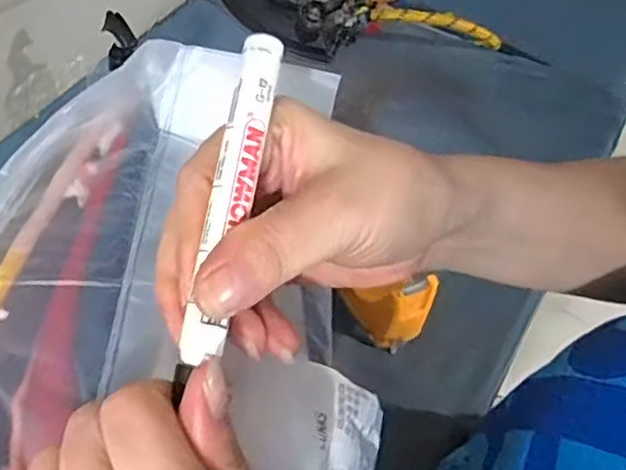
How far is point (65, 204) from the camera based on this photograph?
27.1cm

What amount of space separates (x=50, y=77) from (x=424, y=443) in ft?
1.85

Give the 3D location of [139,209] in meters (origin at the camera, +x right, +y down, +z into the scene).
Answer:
(-0.082, -0.012, 0.278)

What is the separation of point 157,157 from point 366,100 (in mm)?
576

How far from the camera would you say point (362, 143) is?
0.24 m

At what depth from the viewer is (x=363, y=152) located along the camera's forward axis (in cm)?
23.7

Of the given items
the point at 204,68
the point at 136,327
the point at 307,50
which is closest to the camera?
the point at 136,327

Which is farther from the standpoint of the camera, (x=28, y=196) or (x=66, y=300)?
(x=28, y=196)

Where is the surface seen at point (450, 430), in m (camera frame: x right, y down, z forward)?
(0.118, 0.175, 0.613)

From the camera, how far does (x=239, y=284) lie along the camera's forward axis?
0.635 feet

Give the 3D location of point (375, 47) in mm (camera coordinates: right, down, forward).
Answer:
(81, -262, 856)

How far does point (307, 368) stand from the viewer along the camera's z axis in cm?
26.3

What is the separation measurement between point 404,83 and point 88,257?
0.66 meters

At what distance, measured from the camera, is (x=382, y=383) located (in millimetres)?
621

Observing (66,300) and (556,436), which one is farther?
(556,436)

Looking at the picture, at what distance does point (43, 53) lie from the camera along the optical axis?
2.139ft

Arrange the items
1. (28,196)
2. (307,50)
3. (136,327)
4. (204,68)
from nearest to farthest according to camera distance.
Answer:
(136,327) → (28,196) → (204,68) → (307,50)

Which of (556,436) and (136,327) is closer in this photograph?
(136,327)

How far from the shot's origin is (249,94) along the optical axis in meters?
0.22

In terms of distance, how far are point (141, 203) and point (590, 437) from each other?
0.21 metres

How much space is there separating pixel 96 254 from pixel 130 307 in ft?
0.10

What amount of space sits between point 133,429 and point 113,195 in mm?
130

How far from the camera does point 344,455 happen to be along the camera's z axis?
0.25m
